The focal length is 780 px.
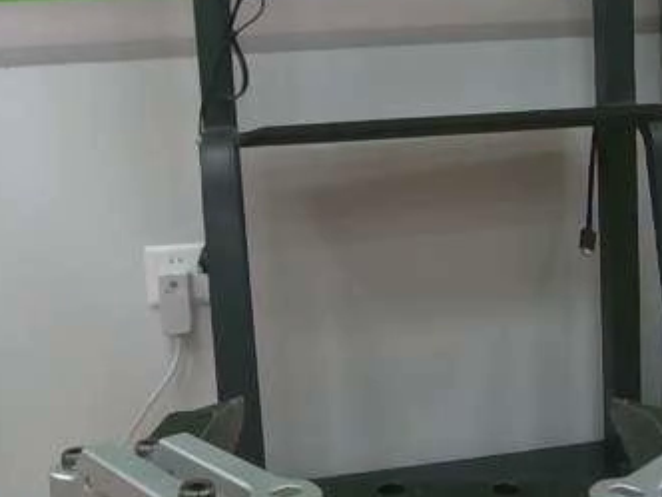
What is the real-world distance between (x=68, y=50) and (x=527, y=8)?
2.078 feet

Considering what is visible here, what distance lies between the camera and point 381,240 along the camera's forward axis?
112.6cm

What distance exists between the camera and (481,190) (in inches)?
44.21

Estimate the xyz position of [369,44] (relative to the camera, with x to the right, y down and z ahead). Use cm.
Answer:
(5.5, -28.4, 108.5)

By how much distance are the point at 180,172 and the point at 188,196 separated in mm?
35

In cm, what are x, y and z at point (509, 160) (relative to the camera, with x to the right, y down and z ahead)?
(26.0, -12.7, 111.9)

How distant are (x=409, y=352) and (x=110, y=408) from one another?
434mm

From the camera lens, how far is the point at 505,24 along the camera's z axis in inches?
42.94

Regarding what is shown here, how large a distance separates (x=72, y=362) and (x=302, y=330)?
1.058ft

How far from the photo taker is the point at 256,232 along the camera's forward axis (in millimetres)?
1111

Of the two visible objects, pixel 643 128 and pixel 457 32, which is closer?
pixel 643 128

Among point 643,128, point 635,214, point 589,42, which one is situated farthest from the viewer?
point 589,42

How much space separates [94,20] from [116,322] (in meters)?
0.412

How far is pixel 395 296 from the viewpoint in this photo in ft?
3.738

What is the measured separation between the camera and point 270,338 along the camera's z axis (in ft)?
3.724

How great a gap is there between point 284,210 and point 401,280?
19.8 cm

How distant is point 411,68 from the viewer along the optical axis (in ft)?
3.586

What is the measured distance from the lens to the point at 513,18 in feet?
3.578

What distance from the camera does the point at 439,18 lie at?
108.4 cm

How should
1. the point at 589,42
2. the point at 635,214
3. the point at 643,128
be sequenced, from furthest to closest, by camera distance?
1. the point at 589,42
2. the point at 635,214
3. the point at 643,128

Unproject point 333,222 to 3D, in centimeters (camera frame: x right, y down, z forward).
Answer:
(0.6, -3.7, 111.9)

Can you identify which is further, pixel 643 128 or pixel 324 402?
pixel 324 402
